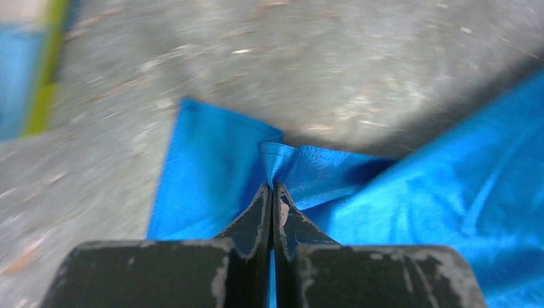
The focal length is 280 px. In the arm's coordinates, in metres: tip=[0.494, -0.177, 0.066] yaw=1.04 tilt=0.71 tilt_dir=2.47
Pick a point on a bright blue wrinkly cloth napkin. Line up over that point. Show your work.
Bright blue wrinkly cloth napkin: pixel (458, 197)
Where the gripper would land: (265, 171)
Gap right in the image ≈ 0.159 m
Gap up in the image ≈ -0.031 m
Image right, in the arm's axes = (cos(yaw), sin(yaw)) = (cos(1.04), sin(1.04)) = (0.506, 0.862)
Image up, in the arm's axes = (-sin(yaw), cos(yaw)) = (-0.862, 0.506)
Move = gap right × image right + gap up × image up = 0.159 × (0.506, 0.862) + (-0.031) × (-0.862, 0.506) = (0.107, 0.121) m
Goal = tip + move = (0.494, -0.177) + (0.107, 0.121) = (0.601, -0.056) m
Distance to move = √(0.107² + 0.121²) = 0.162 m
Lined up to begin with (within 0.02 m)? 0.162 ≥ 0.02, so no
